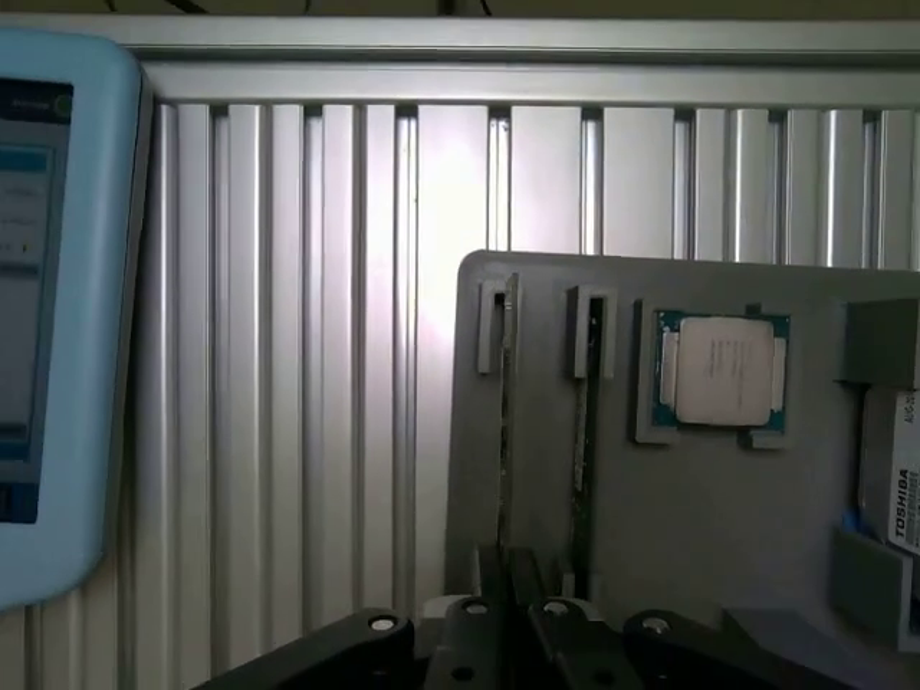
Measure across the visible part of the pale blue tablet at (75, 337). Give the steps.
True size ≈ 20.3 cm
Edge pixels: (75, 36), (75, 584)
Size in the image = 584 - 36 = 548 px
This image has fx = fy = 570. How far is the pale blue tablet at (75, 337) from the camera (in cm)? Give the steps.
Distance = focal length * true size / size in the image = 570 * 20.3 / 548 = 21.1 cm
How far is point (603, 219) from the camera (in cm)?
24.1
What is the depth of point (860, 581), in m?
0.219
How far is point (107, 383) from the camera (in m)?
0.211
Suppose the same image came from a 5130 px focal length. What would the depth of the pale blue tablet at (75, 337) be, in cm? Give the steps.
Distance = focal length * true size / size in the image = 5130 * 20.3 / 548 = 190.0 cm
